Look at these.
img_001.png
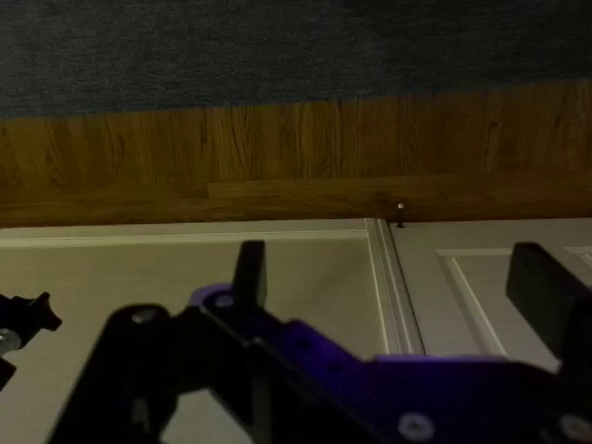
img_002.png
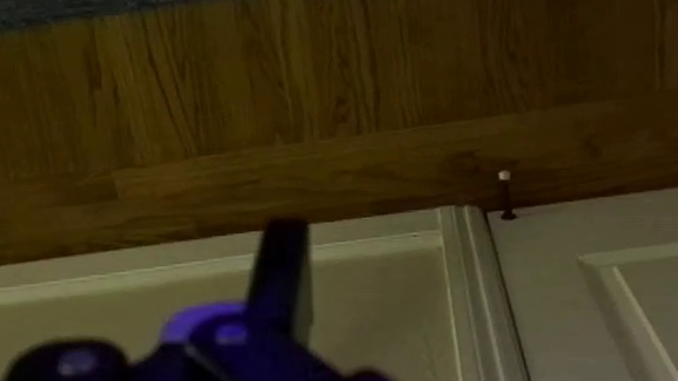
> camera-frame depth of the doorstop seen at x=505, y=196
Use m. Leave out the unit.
1.358
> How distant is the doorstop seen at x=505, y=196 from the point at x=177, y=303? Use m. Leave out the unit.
0.529
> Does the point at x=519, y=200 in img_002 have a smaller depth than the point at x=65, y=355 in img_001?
No.
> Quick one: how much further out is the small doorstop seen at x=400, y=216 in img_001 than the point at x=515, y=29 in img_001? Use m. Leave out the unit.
0.222
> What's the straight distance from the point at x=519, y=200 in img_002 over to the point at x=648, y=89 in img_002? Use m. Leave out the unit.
0.268
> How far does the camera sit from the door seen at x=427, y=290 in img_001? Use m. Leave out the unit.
1.081
